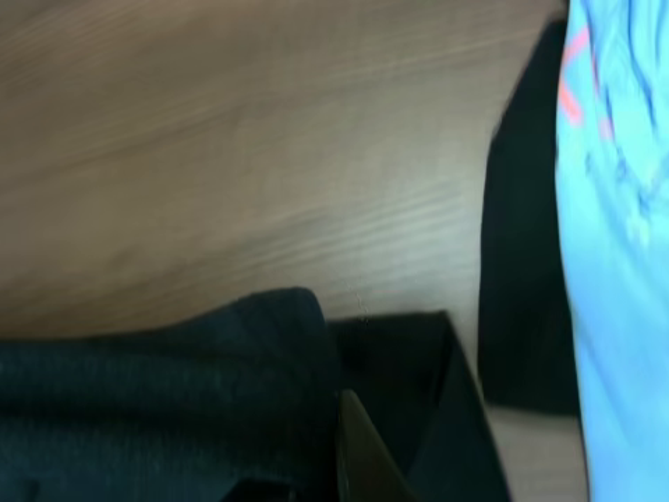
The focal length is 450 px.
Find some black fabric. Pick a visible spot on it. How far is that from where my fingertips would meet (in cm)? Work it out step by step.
Where the fingertips would meet: at (322, 415), depth ≈ 9.5 cm
Black fabric: at (527, 357), depth ≈ 27.6 cm
Ahead = object depth - fingertip depth = 27.6 - 9.5 = 18.1 cm
Right of the fingertips ≈ 12.6 cm
Down from the fingertips ≈ 3.2 cm
Straight-line distance = sqrt(ahead^2 + right^2 + down^2) = sqrt(18.1^2 + 12.6^2 + 3.2^2) = 22.3 cm
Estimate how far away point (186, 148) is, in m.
0.369
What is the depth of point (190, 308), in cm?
35.5
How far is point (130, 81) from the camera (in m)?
0.392
